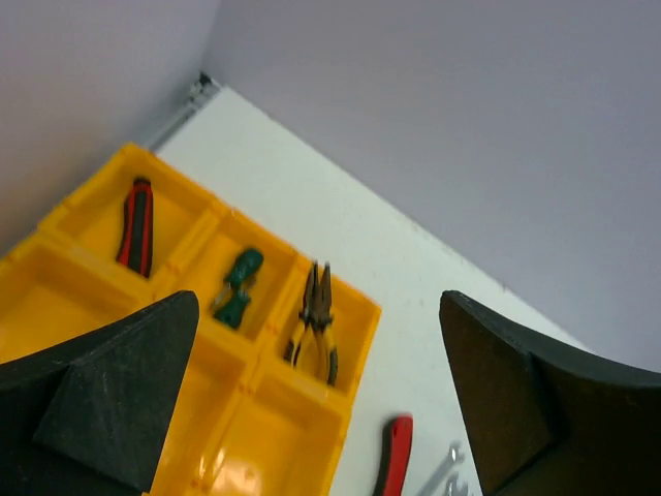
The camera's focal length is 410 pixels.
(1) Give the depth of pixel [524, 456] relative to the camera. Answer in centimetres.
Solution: roughly 8.5 cm
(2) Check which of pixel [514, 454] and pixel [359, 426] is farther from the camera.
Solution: pixel [359, 426]
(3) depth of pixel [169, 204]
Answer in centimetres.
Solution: roughly 51.3 cm
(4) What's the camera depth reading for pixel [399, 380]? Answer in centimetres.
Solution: roughly 57.9 cm
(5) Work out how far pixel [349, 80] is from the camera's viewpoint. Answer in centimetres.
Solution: roughly 60.2 cm
